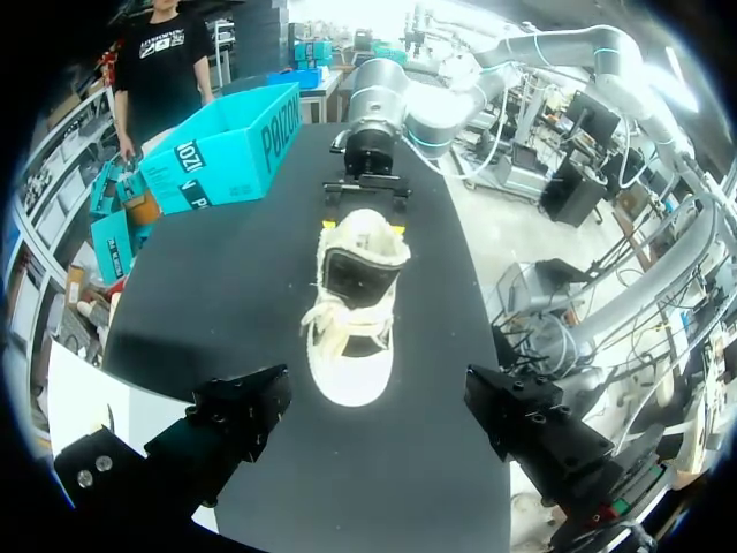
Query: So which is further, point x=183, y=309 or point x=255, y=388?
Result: point x=183, y=309
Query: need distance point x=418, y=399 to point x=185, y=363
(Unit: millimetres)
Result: 330 mm
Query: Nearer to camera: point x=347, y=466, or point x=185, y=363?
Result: point x=347, y=466
